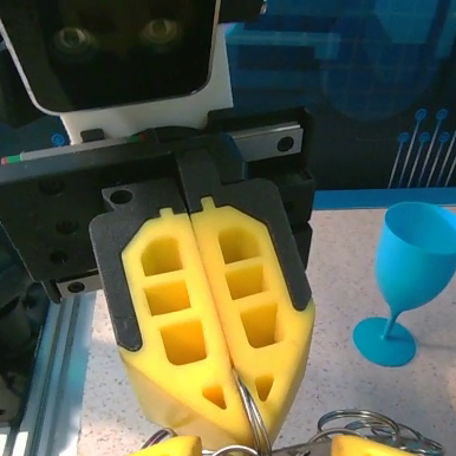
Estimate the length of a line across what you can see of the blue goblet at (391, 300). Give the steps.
Real size: about 18.4 cm
Edge pixels: (364, 356), (438, 207)
Apparent size = sqrt((438 - 364)^2 + (356 - 207)^2) = 166 px
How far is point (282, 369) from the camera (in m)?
0.114
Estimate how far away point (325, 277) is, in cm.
62.7
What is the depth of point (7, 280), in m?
0.417
